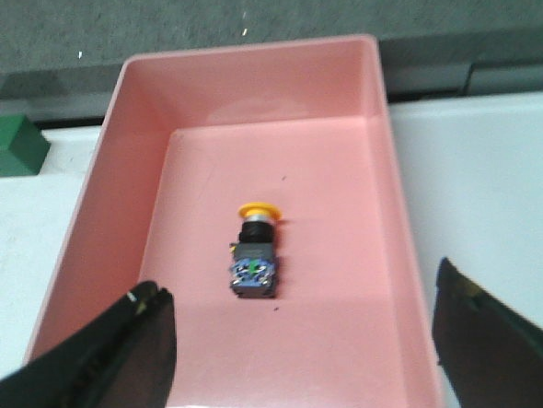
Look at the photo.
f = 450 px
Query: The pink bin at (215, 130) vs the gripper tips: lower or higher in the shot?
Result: higher
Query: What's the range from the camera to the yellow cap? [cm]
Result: roughly 39.8 centimetres
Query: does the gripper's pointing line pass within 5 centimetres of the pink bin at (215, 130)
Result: no
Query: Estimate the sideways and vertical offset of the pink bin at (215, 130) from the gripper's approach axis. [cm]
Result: left 9.0 centimetres, then down 4.7 centimetres
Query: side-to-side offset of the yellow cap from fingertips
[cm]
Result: left 3.8 centimetres
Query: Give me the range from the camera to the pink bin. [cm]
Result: roughly 50.3 centimetres
